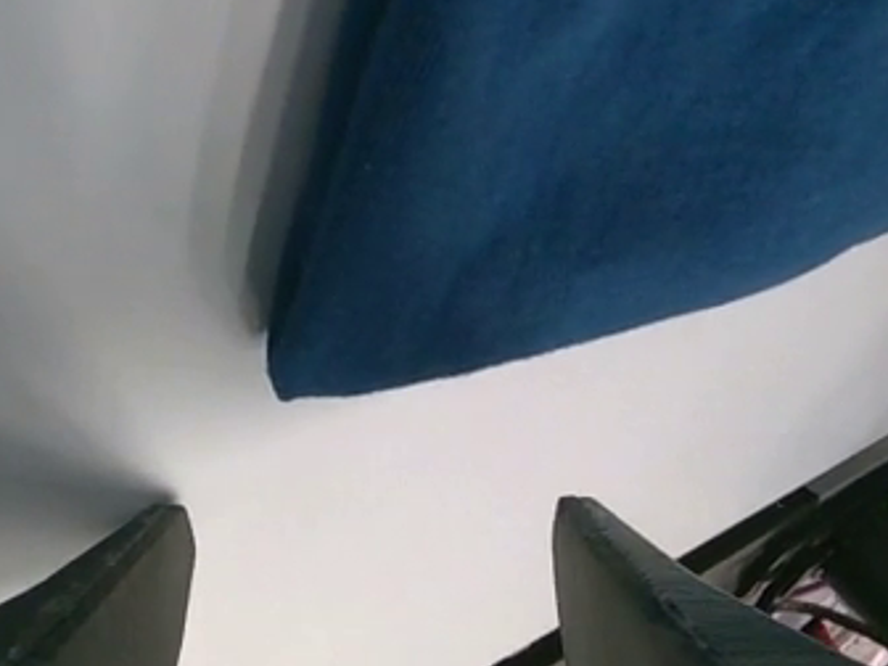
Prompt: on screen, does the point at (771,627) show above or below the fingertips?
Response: below

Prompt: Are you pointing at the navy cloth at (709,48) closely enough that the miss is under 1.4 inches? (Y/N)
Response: N

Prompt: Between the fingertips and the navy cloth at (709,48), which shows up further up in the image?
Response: the navy cloth at (709,48)

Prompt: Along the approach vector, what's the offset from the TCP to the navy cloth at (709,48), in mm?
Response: 38 millimeters

